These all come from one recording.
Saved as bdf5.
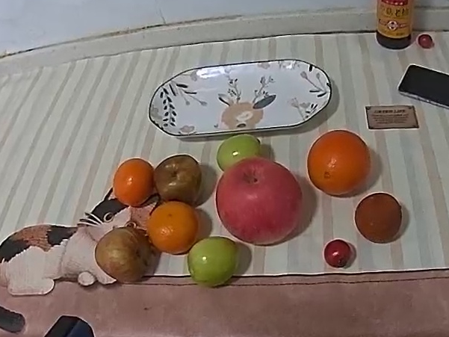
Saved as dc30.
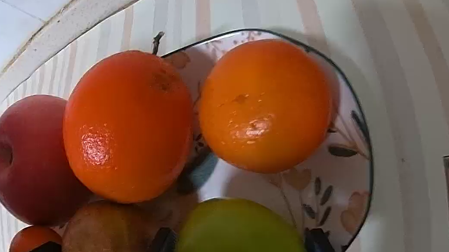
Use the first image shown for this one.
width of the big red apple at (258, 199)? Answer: 4.1 inches
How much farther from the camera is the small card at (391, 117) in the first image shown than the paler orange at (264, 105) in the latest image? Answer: 22.0 inches
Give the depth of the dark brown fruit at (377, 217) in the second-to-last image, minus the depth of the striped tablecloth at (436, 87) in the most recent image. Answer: 15.3 inches
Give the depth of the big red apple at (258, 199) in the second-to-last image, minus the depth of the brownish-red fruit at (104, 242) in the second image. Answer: 15.6 inches
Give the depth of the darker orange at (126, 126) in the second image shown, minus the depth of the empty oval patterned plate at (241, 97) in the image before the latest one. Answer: -23.4 inches
